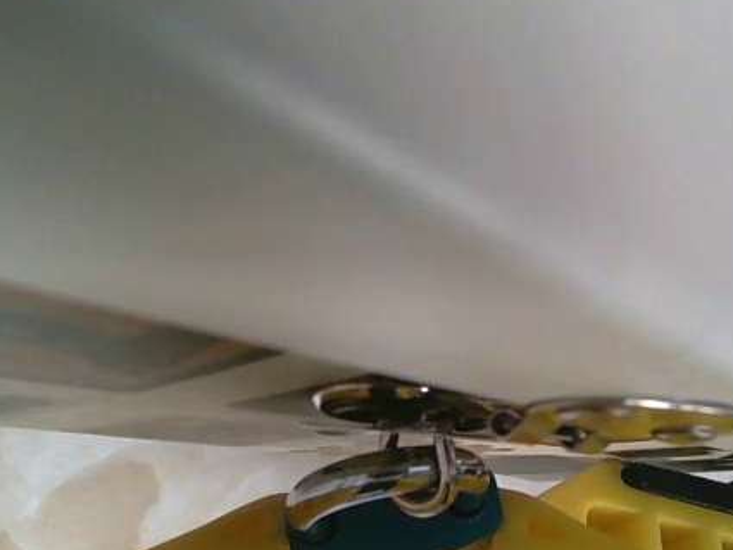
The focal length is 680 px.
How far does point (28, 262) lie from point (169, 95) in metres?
0.018

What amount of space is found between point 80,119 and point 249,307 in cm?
2.0

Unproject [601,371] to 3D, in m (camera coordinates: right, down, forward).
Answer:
(0.021, 0.009, 0.060)

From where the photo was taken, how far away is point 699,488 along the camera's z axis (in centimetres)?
12.1

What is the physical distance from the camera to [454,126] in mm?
40

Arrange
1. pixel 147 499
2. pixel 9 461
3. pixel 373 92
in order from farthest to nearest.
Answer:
pixel 147 499, pixel 9 461, pixel 373 92

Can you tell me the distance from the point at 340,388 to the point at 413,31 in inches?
1.56

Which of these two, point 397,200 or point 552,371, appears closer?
point 397,200

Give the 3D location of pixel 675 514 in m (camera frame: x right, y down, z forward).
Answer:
(0.055, 0.042, 0.117)

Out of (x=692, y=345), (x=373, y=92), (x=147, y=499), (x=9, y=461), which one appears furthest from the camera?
(x=147, y=499)

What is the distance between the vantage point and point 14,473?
0.127 m

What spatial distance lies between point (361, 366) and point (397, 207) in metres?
0.026

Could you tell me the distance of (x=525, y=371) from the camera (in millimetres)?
61

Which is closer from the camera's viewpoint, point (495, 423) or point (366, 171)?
point (366, 171)

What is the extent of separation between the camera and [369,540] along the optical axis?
0.077m

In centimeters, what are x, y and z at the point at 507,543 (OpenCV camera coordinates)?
(1.6, 3.1, 7.6)

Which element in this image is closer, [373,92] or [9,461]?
[373,92]

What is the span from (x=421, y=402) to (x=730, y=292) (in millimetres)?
31

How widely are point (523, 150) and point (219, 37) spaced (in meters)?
0.021

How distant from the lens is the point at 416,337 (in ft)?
0.179

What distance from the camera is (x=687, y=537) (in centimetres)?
11.6

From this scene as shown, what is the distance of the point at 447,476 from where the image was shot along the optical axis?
0.079 meters

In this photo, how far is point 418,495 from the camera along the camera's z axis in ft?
0.260
